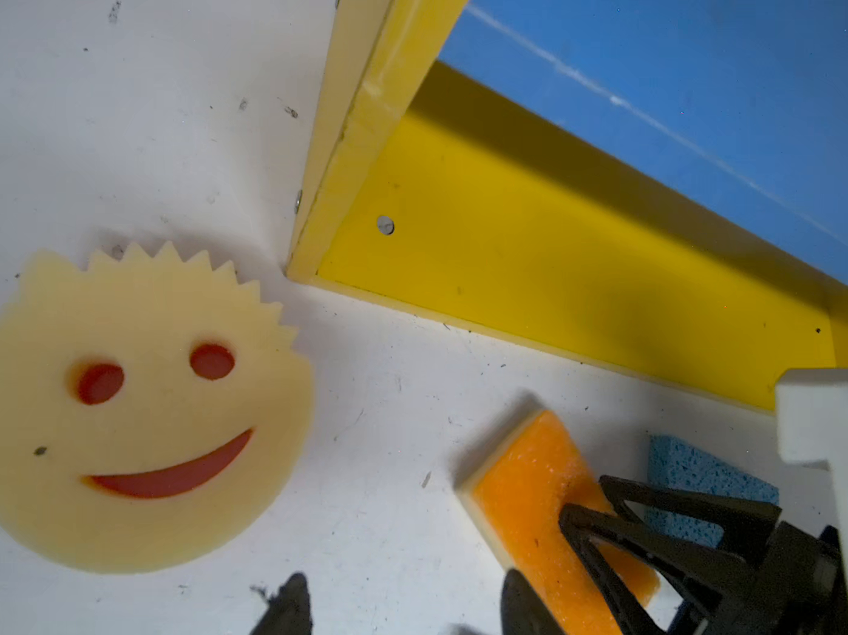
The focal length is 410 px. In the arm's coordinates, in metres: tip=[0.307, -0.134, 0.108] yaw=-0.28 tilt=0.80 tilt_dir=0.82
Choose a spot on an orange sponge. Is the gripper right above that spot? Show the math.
Orange sponge: pixel (537, 476)
Spot straight below the gripper: (306, 528)
Offset right in the picture: about 0.115 m
Offset up in the picture: about 0.017 m
Picture right, in the arm's axes = (cos(yaw), sin(yaw)) = (cos(-0.28), sin(-0.28)) = (0.961, -0.276)
Picture up, in the arm's axes = (-sin(yaw), cos(yaw)) = (0.276, 0.961)
Move = offset right * picture right + offset up * picture up = 0.115 * (0.961, -0.276) + 0.017 * (0.276, 0.961) = (0.115, -0.015) m
Target = tip + move = (0.307, -0.134) + (0.115, -0.015) = (0.422, -0.149) m
Length of the move = sqrt(0.115^2 + (-0.015)^2) = 0.116 m
Lined up (within 0.02 m)? 0.116 >= 0.02, so no
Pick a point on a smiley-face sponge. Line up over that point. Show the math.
Smiley-face sponge: pixel (145, 395)
Spot straight below the gripper: (306, 528)
Offset right in the picture: about -0.063 m
Offset up in the picture: about 0.048 m
Picture right, in the arm's axes = (cos(yaw), sin(yaw)) = (cos(-0.28), sin(-0.28)) = (0.961, -0.276)
Picture up, in the arm's axes = (-sin(yaw), cos(yaw)) = (0.276, 0.961)
Move = offset right * picture right + offset up * picture up = -0.063 * (0.961, -0.276) + 0.048 * (0.276, 0.961) = (-0.047, 0.064) m
Target = tip + move = (0.307, -0.134) + (-0.047, 0.064) = (0.260, -0.070) m
Length of the move = sqrt((-0.047)^2 + 0.064^2) = 0.079 m
Lined up already (within 0.02 m)? 0.079 >= 0.02, so no
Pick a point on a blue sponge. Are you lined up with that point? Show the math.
Blue sponge: pixel (683, 468)
Spot straight below the gripper: (306, 528)
Offset right in the picture: about 0.241 m
Offset up in the picture: about 0.019 m
Picture right, in the arm's axes = (cos(yaw), sin(yaw)) = (cos(-0.28), sin(-0.28)) = (0.961, -0.276)
Picture up, in the arm's axes = (-sin(yaw), cos(yaw)) = (0.276, 0.961)
Move = offset right * picture right + offset up * picture up = 0.241 * (0.961, -0.276) + 0.019 * (0.276, 0.961) = (0.237, -0.048) m
Target = tip + move = (0.307, -0.134) + (0.237, -0.048) = (0.544, -0.182) m
Length of the move = sqrt(0.237^2 + (-0.048)^2) = 0.242 m
Lined up (within 0.02 m)? 0.242 >= 0.02, so no
